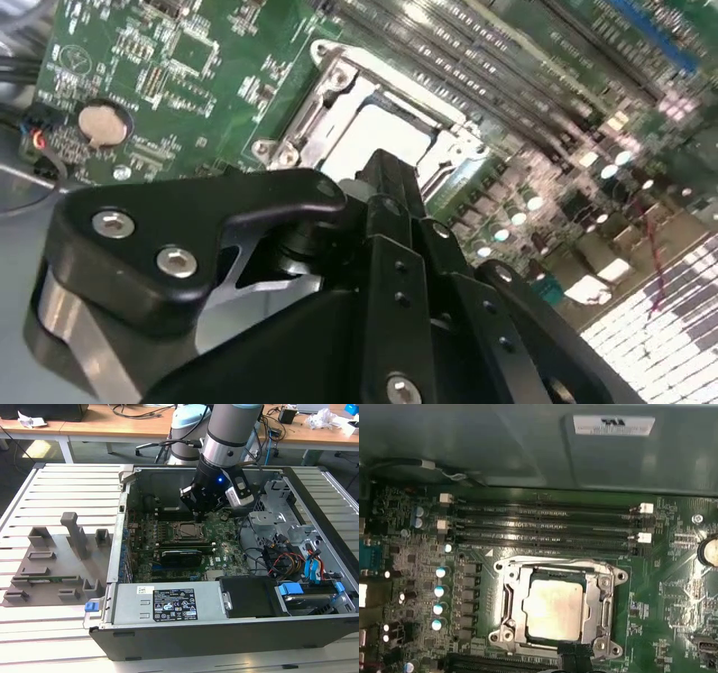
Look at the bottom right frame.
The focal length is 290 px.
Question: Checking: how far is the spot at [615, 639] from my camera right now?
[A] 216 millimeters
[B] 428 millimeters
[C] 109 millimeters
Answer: [A] 216 millimeters

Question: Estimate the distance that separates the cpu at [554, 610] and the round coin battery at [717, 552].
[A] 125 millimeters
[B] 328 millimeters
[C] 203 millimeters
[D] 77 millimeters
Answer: [A] 125 millimeters

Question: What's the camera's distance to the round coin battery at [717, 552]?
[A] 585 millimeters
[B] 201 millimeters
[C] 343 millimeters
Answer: [B] 201 millimeters

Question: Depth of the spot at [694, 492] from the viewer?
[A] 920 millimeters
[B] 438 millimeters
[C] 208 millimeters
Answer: [C] 208 millimeters

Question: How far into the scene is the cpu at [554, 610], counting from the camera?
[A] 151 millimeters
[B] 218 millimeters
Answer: [B] 218 millimeters

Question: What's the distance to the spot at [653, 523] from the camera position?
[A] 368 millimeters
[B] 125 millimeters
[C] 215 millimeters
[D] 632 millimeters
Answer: [C] 215 millimeters

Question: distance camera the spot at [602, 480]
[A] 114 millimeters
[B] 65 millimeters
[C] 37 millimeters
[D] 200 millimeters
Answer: [D] 200 millimeters

